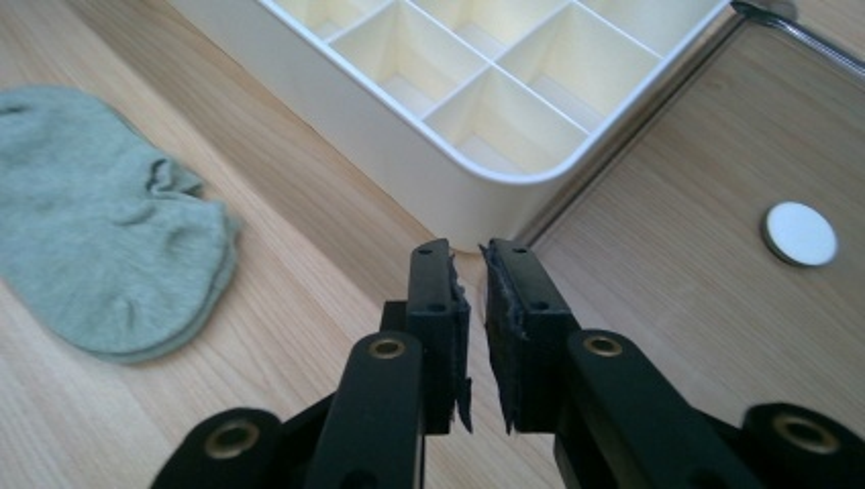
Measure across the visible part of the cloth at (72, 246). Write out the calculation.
Real size ≈ 8.7 cm
Edges: (27, 303), (152, 145)
Size in the image = √((152 - 27)² + (303 - 145)²) = 201 px
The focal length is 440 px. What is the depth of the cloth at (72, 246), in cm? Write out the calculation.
Depth = focal length · real size / size in the image = 440 · 8.7 / 201 = 19.0 cm
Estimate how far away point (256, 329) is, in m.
0.188
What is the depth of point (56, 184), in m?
0.207
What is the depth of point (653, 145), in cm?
24.5
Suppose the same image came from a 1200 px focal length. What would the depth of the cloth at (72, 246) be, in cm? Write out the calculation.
Depth = focal length · real size / size in the image = 1200 · 8.7 / 201 = 51.9 cm
